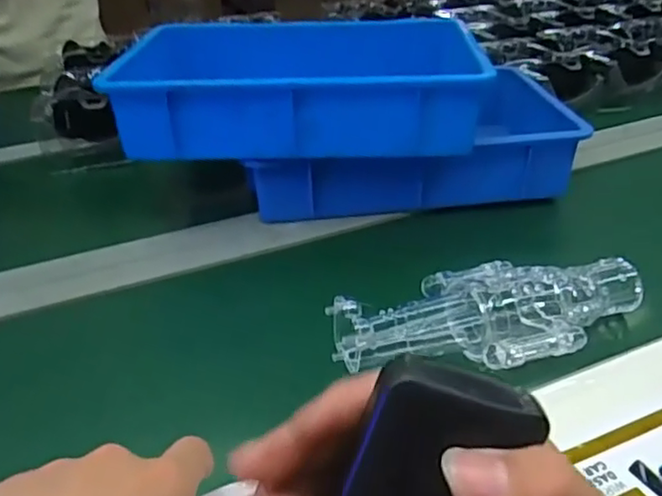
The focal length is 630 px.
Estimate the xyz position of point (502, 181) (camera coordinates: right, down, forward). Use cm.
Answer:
(20.6, -8.0, 76.3)

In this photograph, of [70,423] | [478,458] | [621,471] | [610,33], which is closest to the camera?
[478,458]

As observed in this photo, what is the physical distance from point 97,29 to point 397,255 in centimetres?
82.6

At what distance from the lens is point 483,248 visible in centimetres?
85.0

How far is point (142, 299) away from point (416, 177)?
1.108 ft

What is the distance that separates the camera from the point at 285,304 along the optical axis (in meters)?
0.799

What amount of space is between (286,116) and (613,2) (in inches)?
37.15

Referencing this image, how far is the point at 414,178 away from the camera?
0.745 meters

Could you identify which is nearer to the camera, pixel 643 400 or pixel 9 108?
pixel 643 400

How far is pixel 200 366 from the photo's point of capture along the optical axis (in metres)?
0.739

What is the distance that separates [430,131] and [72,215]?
23.12 inches

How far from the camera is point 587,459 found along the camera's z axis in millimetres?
475

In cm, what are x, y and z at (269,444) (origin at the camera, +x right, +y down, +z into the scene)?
(-1.9, 6.3, 20.2)

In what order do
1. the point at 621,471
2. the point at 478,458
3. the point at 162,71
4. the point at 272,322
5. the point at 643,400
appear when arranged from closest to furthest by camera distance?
the point at 478,458 < the point at 621,471 < the point at 643,400 < the point at 162,71 < the point at 272,322

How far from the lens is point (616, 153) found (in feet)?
3.118

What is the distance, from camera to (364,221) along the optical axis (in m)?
0.774

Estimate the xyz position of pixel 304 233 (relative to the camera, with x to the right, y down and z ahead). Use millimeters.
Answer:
(-32, -18, 757)

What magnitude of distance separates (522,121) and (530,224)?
153 mm

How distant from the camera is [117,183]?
994 mm

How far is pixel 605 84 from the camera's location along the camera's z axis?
1009mm

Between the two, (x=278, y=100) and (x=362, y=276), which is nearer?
(x=278, y=100)

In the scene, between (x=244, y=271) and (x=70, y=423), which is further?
(x=244, y=271)

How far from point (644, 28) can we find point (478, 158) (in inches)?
25.73
